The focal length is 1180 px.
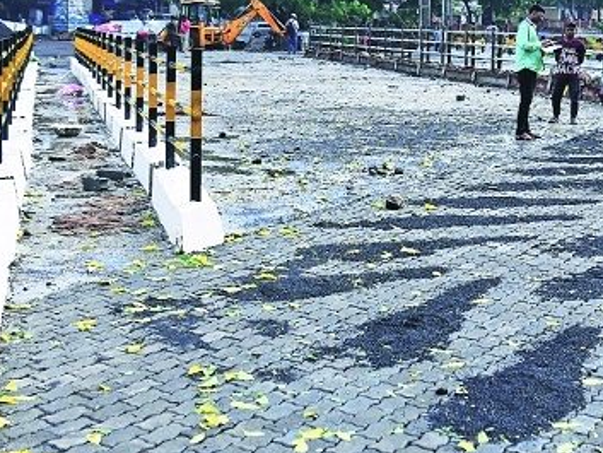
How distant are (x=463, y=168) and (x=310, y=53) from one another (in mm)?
36521

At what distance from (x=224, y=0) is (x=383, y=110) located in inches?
1628

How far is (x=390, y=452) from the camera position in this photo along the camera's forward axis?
4242 mm

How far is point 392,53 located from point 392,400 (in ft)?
107

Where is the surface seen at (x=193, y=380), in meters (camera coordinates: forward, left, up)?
(5.11, 0.45, -0.65)

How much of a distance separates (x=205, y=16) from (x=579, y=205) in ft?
168

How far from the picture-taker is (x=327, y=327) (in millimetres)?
5901

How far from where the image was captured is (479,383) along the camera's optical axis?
4964mm

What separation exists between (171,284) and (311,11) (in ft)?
173

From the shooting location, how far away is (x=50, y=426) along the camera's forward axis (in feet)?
15.2

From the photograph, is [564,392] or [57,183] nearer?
[564,392]

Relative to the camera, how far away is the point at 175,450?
14.2 feet

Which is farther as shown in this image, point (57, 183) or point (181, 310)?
point (57, 183)

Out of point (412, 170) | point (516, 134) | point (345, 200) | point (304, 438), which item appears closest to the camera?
point (304, 438)

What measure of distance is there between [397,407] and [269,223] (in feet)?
14.6

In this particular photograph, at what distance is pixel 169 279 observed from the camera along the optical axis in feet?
23.1

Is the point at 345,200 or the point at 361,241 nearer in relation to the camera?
the point at 361,241

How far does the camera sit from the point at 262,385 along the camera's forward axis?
16.4 ft

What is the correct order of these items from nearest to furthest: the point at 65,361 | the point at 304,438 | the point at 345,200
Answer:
the point at 304,438
the point at 65,361
the point at 345,200

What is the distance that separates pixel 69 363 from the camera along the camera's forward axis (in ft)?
17.9

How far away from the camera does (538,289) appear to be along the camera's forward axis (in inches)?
260

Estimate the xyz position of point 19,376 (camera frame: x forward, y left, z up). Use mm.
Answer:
(5279, 1206, -643)

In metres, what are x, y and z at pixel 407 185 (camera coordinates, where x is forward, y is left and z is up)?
(11.02, -0.99, 0.38)
